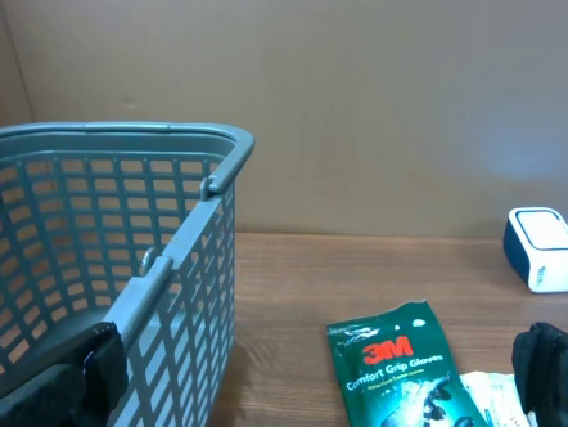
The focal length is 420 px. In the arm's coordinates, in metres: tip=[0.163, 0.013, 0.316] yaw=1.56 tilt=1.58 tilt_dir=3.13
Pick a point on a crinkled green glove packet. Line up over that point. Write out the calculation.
Crinkled green glove packet: pixel (397, 376)
Spot straight below the gripper: below the image
Error right in the image ≈ 0.079 m
Error up in the image ≈ 0.253 m
Image right, in the arm's axes = (cos(yaw), sin(yaw)) = (cos(1.56), sin(1.56)) = (0.011, 1.000)
Image up, in the arm's axes = (-sin(yaw), cos(yaw)) = (-1.000, 0.011)
Move = error right × image right + error up × image up = 0.079 × (0.011, 1.000) + 0.253 × (-1.000, 0.011) = (-0.252, 0.082) m
New position = tip + move = (0.163, 0.013) + (-0.252, 0.082) = (-0.089, 0.095) m
Distance to move = √((-0.252)² + 0.082²) = 0.265 m
Already lined up (within 0.02 m)? 0.265 ≥ 0.02, so no
